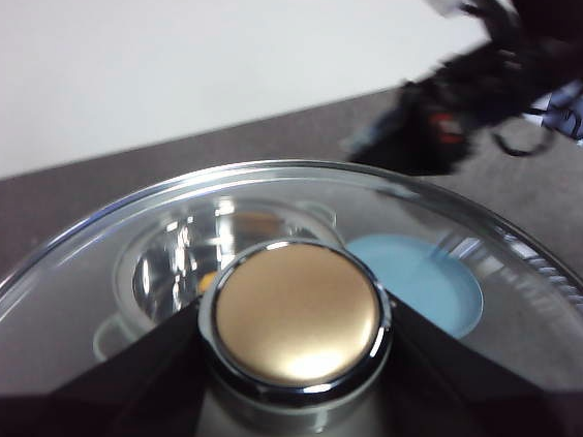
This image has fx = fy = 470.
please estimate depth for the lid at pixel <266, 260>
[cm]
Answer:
10.7 cm
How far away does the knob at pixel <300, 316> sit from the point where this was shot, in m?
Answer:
0.096 m
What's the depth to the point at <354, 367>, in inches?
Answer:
3.5 in
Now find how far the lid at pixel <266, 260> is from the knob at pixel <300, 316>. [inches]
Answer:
0.7 in
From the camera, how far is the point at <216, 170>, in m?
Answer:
0.200 m
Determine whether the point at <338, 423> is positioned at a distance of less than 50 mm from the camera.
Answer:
no
